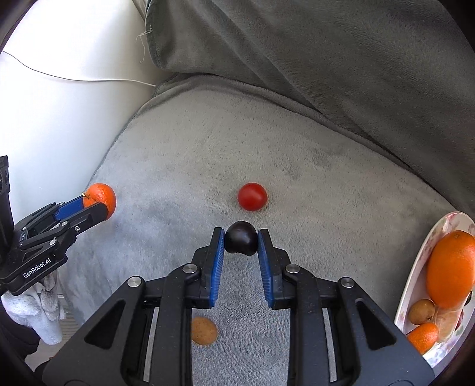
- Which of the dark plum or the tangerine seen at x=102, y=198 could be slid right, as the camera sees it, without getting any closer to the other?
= the dark plum
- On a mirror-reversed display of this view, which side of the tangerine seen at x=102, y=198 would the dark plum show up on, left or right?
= left
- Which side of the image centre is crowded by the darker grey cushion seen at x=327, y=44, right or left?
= right
